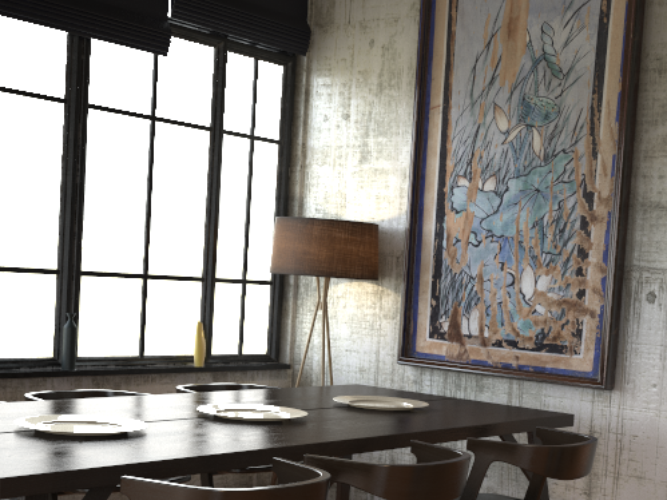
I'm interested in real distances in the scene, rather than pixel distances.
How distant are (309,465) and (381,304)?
151 inches

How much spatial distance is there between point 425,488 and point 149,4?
438 centimetres

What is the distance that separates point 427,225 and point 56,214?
2410 millimetres

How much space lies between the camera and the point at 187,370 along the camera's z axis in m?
8.13

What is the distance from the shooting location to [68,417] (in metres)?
5.16

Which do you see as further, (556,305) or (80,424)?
(556,305)

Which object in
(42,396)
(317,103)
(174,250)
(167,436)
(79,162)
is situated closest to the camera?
(167,436)

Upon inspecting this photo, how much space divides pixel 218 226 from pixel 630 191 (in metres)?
2.93

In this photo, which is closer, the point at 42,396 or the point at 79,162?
the point at 42,396

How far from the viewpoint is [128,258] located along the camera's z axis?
7.92 metres

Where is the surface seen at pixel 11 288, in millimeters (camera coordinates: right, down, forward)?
(-1900, 237, 7268)

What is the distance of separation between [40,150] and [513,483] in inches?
142

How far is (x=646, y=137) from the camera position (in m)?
7.18

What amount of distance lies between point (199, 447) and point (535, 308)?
344cm

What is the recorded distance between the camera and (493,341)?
7.74m

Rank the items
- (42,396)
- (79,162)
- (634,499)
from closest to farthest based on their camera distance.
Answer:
(42,396) → (634,499) → (79,162)

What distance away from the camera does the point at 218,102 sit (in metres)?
8.44

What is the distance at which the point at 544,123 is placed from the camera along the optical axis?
24.9 feet

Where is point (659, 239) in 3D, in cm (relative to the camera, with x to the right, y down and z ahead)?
(197, -7, 707)

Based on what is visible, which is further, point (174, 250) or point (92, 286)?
point (174, 250)

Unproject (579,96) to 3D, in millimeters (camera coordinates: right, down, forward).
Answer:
(1540, -958, 7430)

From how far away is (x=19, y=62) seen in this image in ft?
23.9

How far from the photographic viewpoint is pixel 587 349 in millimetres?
7277
